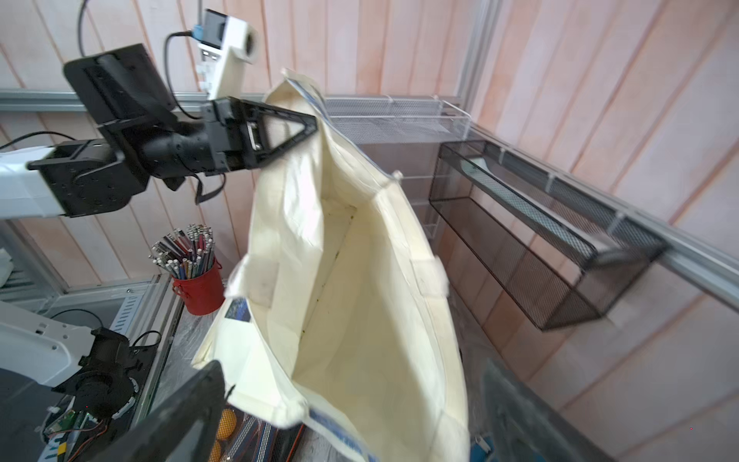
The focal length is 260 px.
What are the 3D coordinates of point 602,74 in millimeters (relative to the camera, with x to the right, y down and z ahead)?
(386, -226, 406)

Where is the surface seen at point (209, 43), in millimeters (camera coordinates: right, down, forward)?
(-139, -162, 242)

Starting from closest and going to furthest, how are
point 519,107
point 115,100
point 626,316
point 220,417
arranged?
point 220,417
point 115,100
point 626,316
point 519,107

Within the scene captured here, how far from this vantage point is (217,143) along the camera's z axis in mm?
261

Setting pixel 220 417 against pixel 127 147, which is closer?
pixel 220 417

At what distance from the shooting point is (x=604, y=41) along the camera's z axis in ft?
1.316

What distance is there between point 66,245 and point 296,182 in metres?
0.709

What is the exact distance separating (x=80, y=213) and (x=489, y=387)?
385 millimetres

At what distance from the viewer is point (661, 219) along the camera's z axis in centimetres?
34.5

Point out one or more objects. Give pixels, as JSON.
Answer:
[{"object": "canvas bag", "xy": [360, 280]}]

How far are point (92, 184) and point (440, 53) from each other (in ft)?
2.047

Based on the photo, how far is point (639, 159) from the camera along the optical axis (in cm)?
37.0

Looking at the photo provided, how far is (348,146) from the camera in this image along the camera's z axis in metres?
0.273

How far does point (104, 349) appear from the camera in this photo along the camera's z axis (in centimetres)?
40.8

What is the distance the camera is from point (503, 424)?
0.268 ft

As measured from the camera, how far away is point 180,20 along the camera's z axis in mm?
453

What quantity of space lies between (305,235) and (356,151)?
0.098 meters
